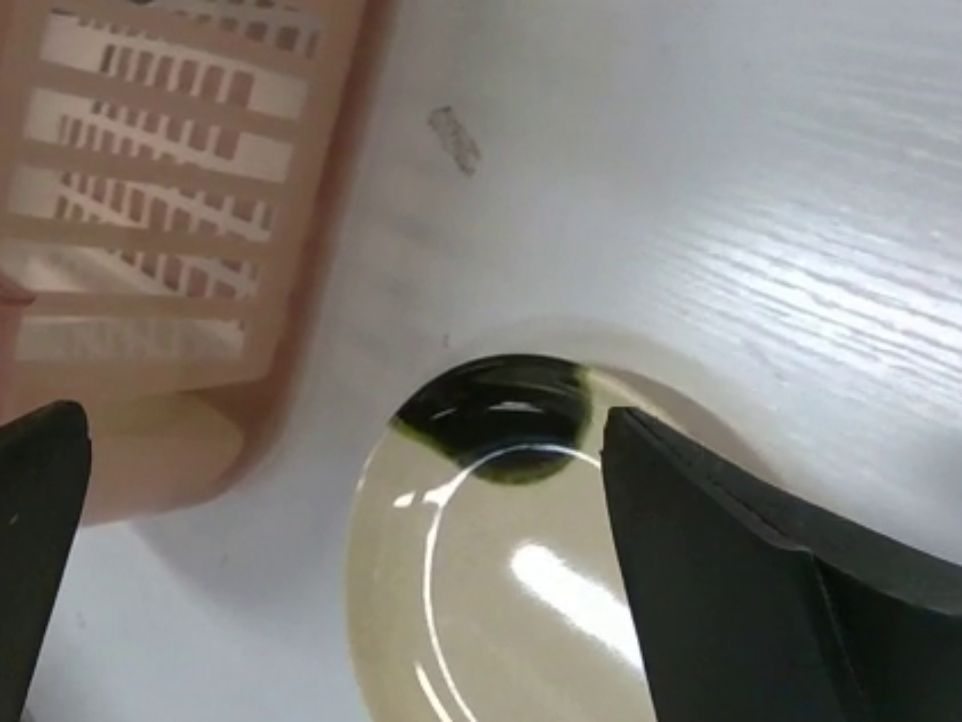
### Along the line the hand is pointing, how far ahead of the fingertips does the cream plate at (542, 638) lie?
1.5 cm

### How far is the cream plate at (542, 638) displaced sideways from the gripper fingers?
5.5 cm right

